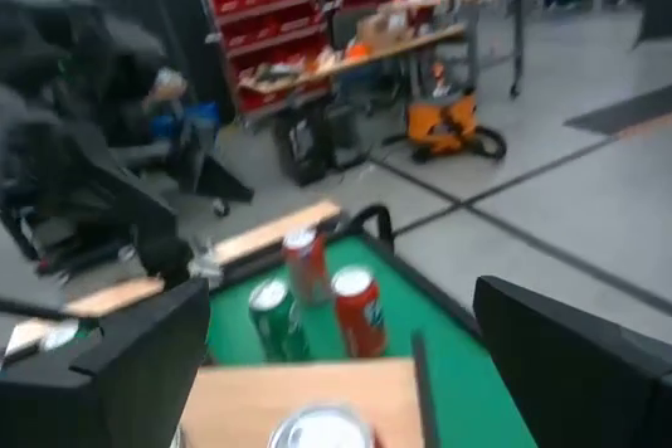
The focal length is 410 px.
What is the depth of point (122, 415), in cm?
6.5
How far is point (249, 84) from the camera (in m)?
3.273
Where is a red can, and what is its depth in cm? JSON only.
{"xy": [359, 313], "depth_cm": 52.4}
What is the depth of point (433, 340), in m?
0.580
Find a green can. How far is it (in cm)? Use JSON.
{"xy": [272, 308], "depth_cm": 52.7}
